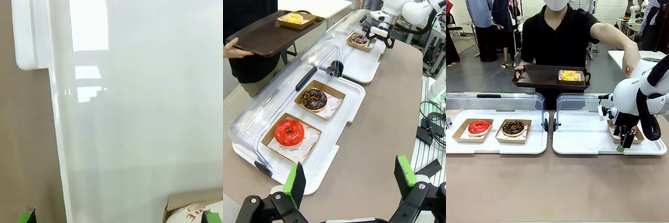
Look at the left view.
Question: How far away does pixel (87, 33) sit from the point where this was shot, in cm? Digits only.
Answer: 16.2

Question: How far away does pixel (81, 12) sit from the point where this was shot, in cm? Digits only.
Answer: 16.0

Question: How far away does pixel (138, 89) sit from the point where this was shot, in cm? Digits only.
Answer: 16.7

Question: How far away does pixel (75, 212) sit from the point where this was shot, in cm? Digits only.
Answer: 17.4

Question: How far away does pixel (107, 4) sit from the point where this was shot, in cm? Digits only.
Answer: 16.0

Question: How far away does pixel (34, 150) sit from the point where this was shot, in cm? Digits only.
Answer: 17.8

